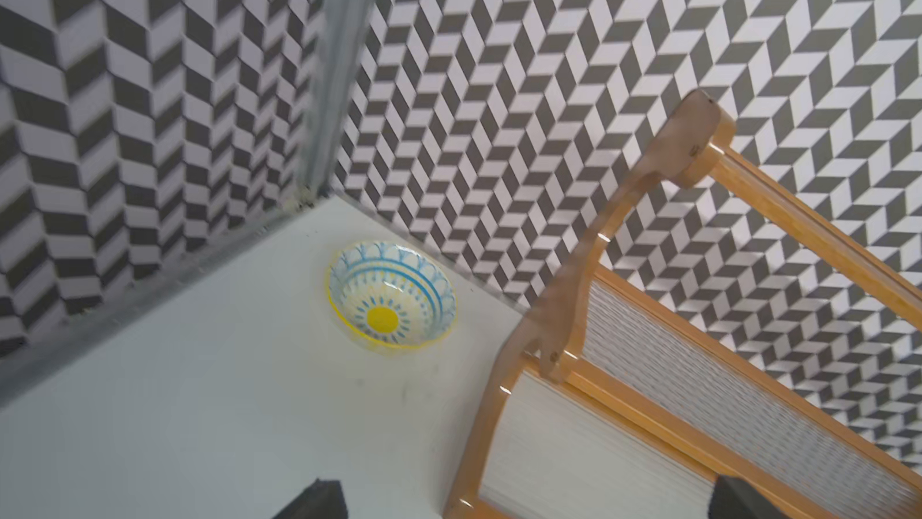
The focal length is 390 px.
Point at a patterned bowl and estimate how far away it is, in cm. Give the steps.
Position in the image: (392, 297)
Endpoints: (325, 286), (456, 305)
Size in pixels = sqrt((456 - 325)^2 + (305 - 286)^2) = 132 px
Physical size: about 12.9 cm
Depth = focal length * physical size / size in pixels = 390 * 12.9 / 132 = 38.1 cm
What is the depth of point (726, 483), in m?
0.088
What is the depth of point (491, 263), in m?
0.532
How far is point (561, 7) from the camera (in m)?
0.378
